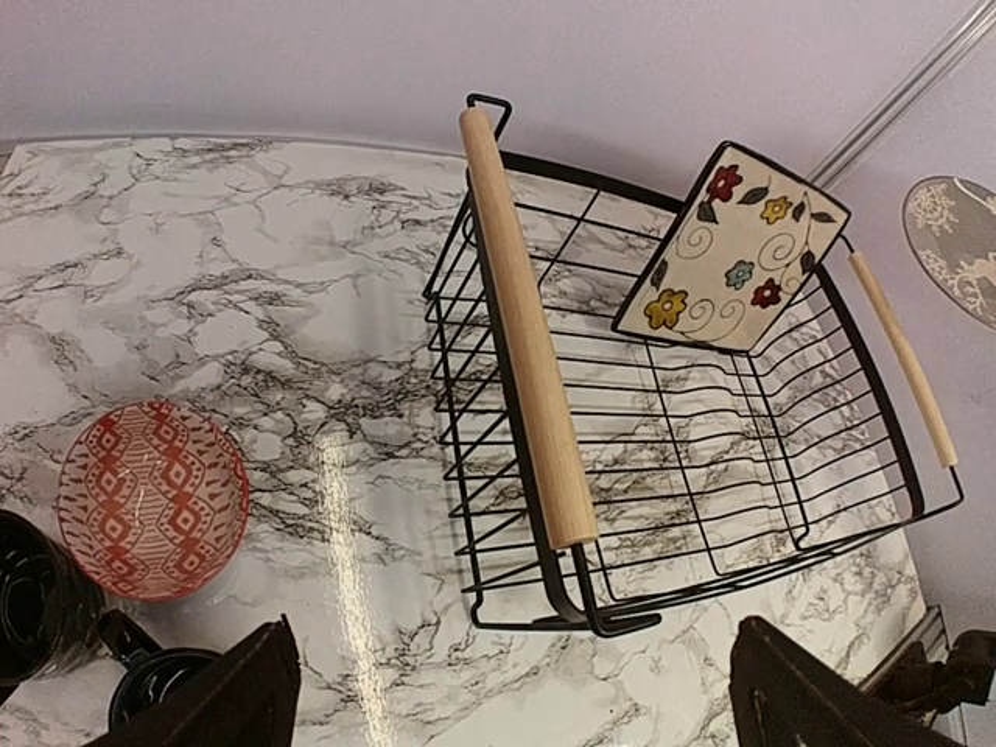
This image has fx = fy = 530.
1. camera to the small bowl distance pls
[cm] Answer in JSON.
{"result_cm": 28.1}
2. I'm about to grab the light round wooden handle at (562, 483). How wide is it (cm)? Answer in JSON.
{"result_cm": 1.8}
